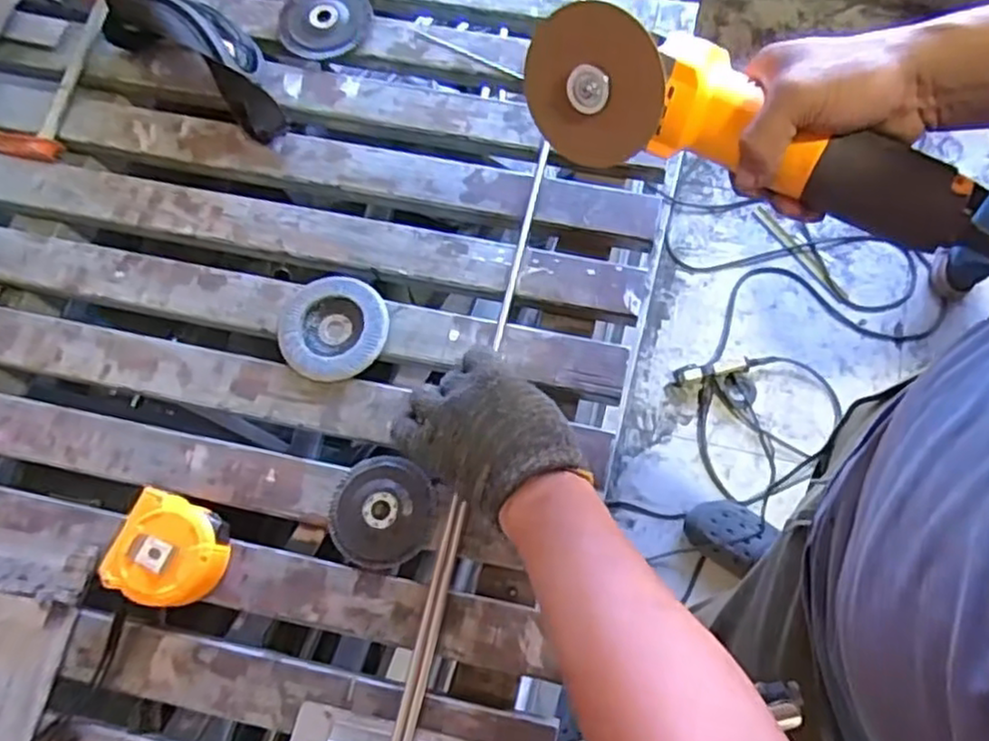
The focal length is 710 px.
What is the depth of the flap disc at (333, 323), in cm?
61.9
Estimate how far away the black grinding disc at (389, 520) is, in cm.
57.8
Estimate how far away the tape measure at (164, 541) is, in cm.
54.9
